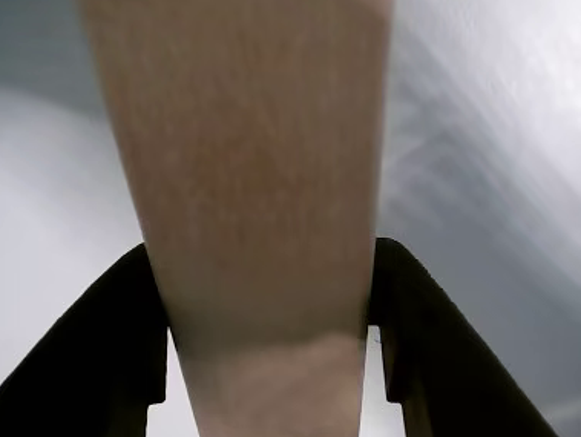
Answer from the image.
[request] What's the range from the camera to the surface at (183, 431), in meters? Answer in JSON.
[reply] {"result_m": 0.18}
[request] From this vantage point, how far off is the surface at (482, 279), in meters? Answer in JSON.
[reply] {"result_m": 0.15}
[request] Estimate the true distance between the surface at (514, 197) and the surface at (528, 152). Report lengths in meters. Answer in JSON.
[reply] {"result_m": 0.01}
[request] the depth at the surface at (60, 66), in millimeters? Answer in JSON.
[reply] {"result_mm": 143}
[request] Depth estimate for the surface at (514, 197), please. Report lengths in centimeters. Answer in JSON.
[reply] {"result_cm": 15}
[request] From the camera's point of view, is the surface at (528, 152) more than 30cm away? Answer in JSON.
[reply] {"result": false}
